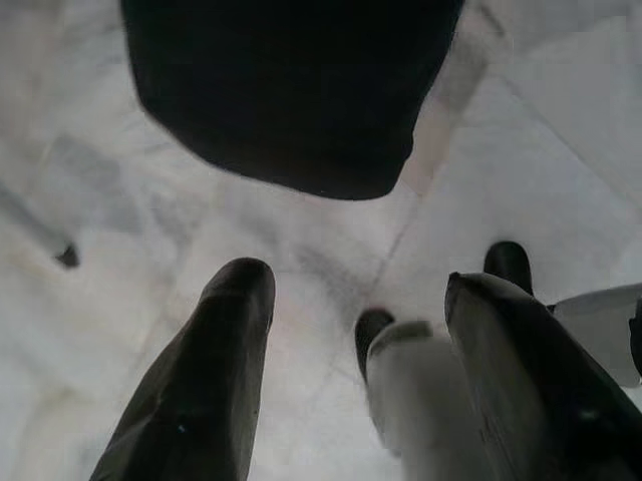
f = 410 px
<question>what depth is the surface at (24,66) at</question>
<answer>72.0cm.</answer>
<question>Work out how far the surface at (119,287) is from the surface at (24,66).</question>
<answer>43.1cm.</answer>
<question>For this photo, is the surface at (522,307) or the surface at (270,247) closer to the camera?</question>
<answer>The surface at (522,307).</answer>
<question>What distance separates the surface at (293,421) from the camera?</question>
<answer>67.0cm.</answer>
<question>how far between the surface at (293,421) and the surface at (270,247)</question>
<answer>28.7cm.</answer>
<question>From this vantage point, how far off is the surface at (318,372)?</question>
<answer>66.7cm.</answer>
